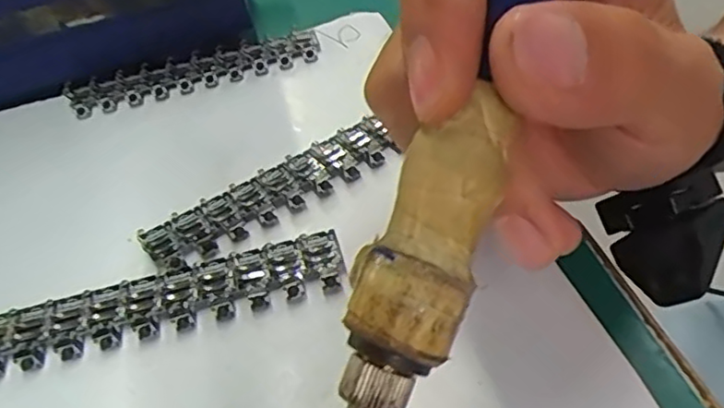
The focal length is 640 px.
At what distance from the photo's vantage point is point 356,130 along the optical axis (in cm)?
23.8

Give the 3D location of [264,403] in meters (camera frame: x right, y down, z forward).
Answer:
(-0.026, 0.053, 0.170)

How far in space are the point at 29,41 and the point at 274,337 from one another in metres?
0.173

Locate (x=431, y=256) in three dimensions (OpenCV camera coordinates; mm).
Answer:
(13, 9, 116)

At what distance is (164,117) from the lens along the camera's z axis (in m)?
0.274

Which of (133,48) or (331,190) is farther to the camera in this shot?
(133,48)

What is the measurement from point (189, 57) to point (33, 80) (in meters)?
0.066

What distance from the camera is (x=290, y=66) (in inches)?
10.82

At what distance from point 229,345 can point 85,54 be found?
157mm

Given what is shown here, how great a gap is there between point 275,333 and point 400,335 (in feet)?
0.264

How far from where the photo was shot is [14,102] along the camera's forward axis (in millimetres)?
281

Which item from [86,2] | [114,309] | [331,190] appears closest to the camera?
[114,309]

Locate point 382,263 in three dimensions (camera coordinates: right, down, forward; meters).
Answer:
(0.004, 0.011, 0.117)

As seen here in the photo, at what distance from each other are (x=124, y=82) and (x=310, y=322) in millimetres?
152

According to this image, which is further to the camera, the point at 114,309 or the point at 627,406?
the point at 114,309

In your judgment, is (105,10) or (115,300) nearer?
(115,300)

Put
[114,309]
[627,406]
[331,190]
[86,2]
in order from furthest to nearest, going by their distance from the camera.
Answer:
1. [86,2]
2. [331,190]
3. [114,309]
4. [627,406]

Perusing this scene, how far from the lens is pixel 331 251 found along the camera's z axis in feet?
0.653

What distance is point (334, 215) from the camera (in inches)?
8.37

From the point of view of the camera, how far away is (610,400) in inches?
6.11

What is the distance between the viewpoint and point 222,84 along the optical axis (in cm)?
27.2

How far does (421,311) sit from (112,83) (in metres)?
0.214

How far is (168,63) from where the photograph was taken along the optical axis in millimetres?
278
